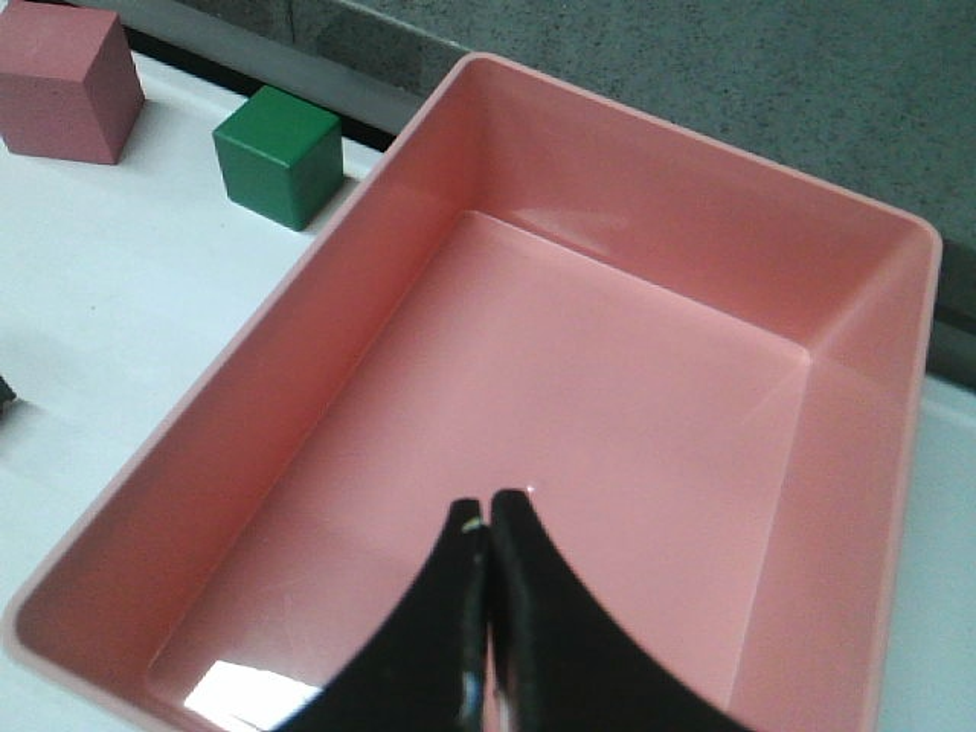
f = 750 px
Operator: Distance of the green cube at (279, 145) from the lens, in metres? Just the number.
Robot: 0.399
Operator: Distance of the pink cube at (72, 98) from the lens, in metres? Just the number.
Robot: 0.403
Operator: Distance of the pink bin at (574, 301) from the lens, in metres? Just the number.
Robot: 0.423
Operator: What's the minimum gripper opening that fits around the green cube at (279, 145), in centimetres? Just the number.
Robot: 7.2
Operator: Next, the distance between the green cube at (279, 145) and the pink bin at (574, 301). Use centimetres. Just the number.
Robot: 18.0
